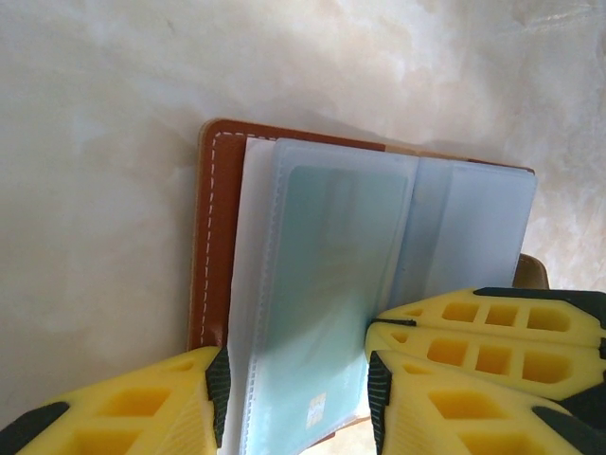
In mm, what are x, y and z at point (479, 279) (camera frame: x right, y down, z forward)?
(74, 19, 149)

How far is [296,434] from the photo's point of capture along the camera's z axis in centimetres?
11.3

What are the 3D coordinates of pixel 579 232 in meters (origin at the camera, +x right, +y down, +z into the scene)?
(0.176, 0.001, 0.229)

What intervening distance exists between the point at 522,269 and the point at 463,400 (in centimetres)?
13.3

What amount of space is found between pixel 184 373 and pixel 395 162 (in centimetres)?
7.8

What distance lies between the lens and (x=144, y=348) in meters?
0.09

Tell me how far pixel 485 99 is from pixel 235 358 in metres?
0.13

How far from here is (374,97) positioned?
0.11 metres

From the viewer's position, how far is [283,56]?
0.09m

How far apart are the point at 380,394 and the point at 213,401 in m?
0.04

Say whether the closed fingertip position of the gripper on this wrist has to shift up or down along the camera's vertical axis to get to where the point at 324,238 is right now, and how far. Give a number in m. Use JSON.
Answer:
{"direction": "up", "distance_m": 0.032}

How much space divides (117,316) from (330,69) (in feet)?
0.27

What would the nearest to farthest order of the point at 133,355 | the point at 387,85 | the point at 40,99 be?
the point at 40,99 → the point at 133,355 → the point at 387,85

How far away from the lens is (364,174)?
3.92 inches

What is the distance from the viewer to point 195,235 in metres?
0.09

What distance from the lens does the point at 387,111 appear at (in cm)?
11.6

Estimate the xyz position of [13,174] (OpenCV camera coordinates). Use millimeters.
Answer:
(-52, -10, 68)

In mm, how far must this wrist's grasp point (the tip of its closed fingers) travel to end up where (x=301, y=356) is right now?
10

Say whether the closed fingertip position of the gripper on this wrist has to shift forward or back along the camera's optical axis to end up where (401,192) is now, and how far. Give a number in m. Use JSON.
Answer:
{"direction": "forward", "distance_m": 0.020}

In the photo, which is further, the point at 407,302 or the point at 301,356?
the point at 407,302

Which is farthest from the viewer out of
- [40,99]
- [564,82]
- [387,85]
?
[564,82]

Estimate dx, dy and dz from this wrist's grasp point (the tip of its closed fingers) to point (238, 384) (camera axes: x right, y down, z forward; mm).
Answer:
(-16, 5, 2)

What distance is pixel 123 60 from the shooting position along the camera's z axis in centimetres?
7.3

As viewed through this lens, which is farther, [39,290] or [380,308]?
[380,308]

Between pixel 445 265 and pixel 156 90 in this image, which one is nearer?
pixel 156 90

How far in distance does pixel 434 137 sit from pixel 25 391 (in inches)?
5.35

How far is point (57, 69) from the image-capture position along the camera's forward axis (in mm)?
68
